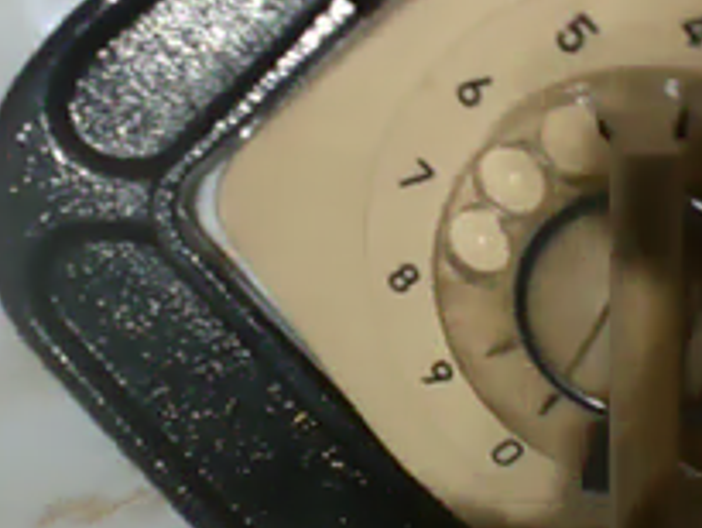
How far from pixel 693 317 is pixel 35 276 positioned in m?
0.150

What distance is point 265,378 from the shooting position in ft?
1.128

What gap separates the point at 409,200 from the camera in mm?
288

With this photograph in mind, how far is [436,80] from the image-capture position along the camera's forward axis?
0.278 m

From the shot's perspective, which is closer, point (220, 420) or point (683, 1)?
point (683, 1)

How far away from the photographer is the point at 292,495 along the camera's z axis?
1.140 ft

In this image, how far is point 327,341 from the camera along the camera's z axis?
0.312 metres

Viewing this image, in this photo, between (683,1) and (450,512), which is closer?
(683,1)

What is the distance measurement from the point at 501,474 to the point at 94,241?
10.5 cm

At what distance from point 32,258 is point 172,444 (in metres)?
0.051

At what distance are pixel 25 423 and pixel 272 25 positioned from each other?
0.353ft

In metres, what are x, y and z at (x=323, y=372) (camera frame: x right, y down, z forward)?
(-0.006, 0.024, 0.343)

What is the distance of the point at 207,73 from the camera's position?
33.6 centimetres

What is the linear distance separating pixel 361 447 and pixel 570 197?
9.9cm

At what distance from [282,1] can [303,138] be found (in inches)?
1.84

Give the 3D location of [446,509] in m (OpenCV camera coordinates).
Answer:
(0.022, 0.055, 0.346)

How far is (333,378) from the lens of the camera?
1.045 ft

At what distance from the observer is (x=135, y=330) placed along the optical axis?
13.54 inches

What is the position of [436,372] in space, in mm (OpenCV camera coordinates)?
(17, 21, 300)

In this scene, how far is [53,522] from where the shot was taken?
0.359m
